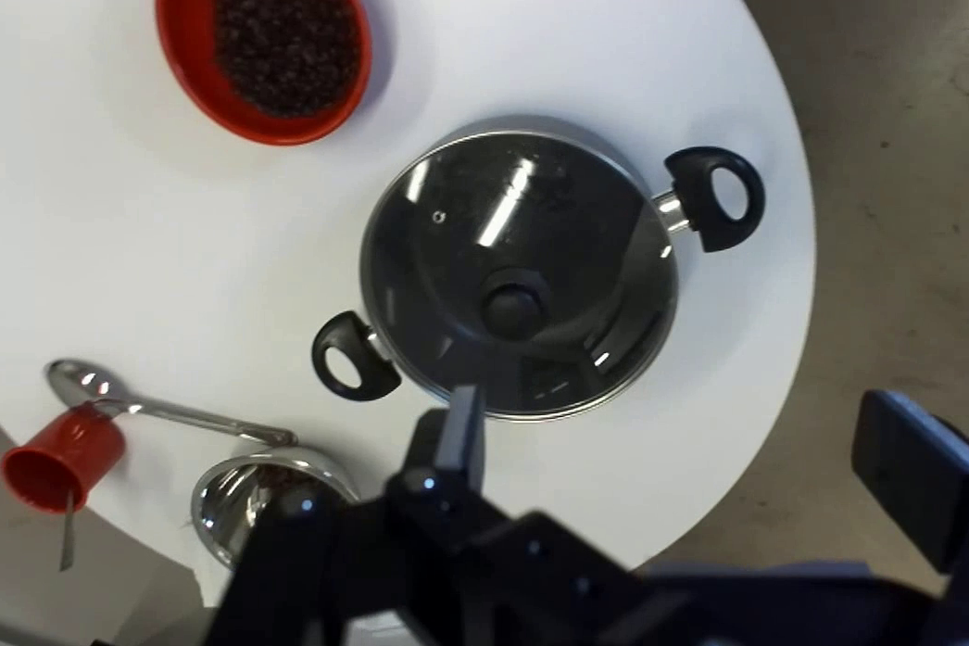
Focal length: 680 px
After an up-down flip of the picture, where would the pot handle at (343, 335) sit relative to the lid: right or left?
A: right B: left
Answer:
B
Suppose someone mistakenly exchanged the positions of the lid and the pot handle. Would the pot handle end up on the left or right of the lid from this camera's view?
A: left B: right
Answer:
B
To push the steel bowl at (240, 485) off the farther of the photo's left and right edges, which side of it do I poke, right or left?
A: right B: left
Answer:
B
